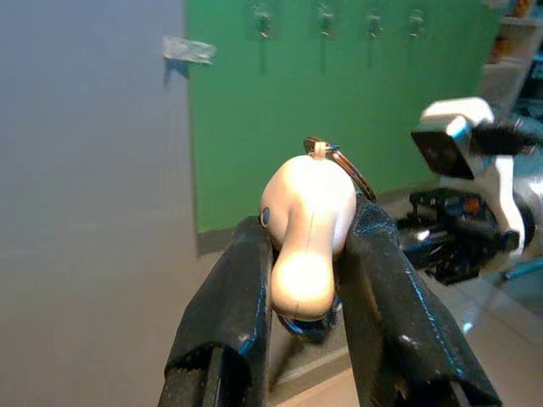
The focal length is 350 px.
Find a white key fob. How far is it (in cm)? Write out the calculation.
Position in the image: (306, 212)
Opposite edges: (259, 219), (345, 240)
Span in the image = sqrt((345 - 259)**2 + (240 - 219)**2) = 89 px
Real span ~ 2.2 cm
Distance from the camera = focal length * real span / span in the image = 350 * 2.2 / 89 = 8.7 cm
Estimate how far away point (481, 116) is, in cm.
16.9
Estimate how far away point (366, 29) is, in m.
0.539
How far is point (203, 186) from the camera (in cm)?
52.9
